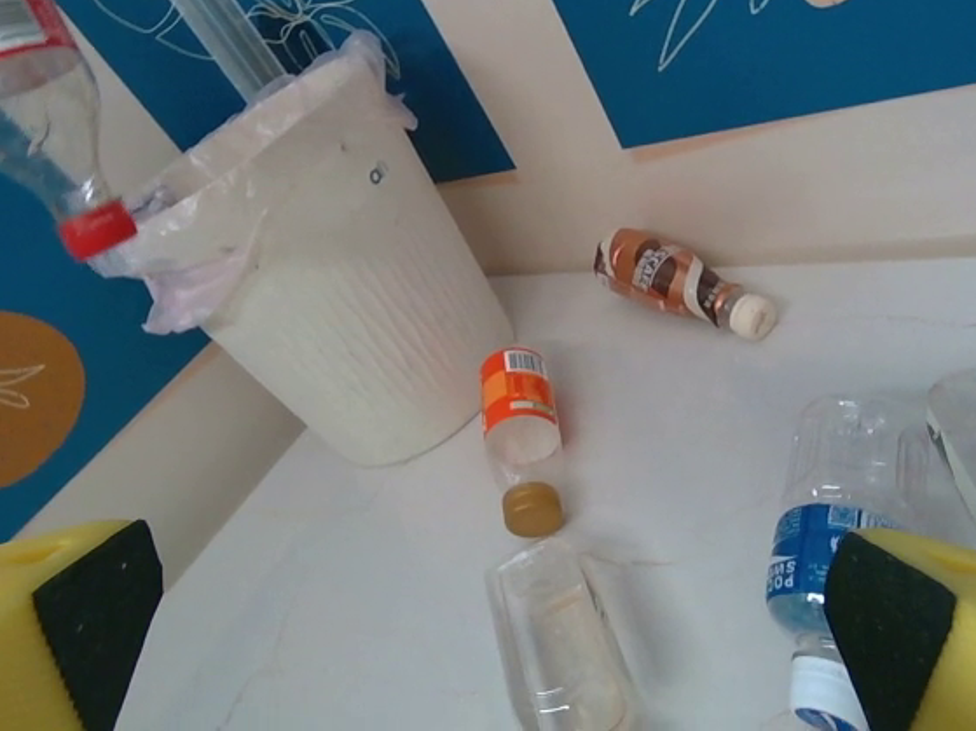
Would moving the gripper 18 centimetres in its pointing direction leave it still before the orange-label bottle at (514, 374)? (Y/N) Y
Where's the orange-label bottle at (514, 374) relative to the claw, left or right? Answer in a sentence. I'd say right.
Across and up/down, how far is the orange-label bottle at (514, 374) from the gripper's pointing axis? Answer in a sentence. Move 2.0 centimetres right and 21.3 centimetres down.
